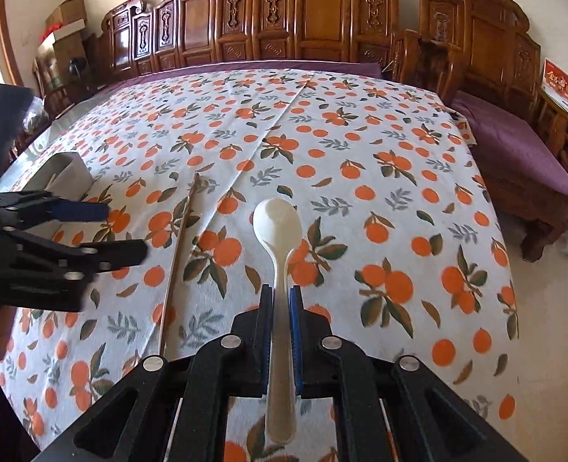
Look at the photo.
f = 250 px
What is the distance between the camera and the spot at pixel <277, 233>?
14.5 cm.
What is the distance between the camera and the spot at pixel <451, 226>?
20.7 cm.
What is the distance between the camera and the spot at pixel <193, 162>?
29.0 cm.
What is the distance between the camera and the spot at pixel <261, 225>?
14.8 cm.
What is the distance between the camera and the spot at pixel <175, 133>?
34.8 cm.
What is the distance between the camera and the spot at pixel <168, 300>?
17.7 cm.
